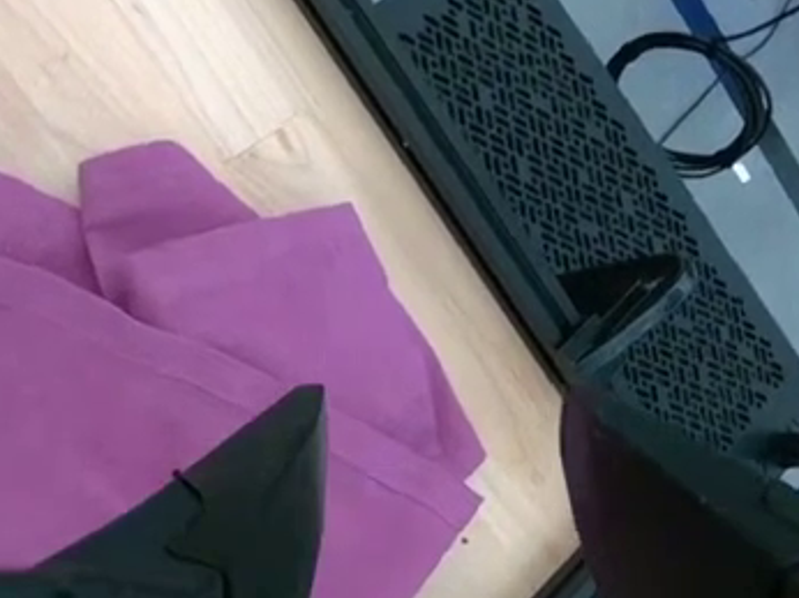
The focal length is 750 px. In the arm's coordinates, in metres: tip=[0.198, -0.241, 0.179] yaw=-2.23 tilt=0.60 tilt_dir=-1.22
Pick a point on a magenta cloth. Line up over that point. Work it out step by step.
Magenta cloth: at (93, 331)
Going straight down, the gripper lands at: (232, 400)
Gap right in the picture ≈ -0.050 m
Gap up in the picture ≈ 0.022 m
Picture right, in the arm's axes = (cos(yaw), sin(yaw)) = (cos(-2.23), sin(-2.23)) = (-0.612, -0.790)
Picture up, in the arm's axes = (-sin(yaw), cos(yaw)) = (0.790, -0.612)
Move = gap right × picture right + gap up × picture up = -0.050 × (-0.612, -0.790) + 0.022 × (0.790, -0.612) = (0.048, 0.026) m
New position = tip + move = (0.198, -0.241) + (0.048, 0.026) = (0.246, -0.215) m
Distance to move = √(0.048² + 0.026²) = 0.055 m
Lined up already (within 0.02 m)? 0.055 ≥ 0.02, so no
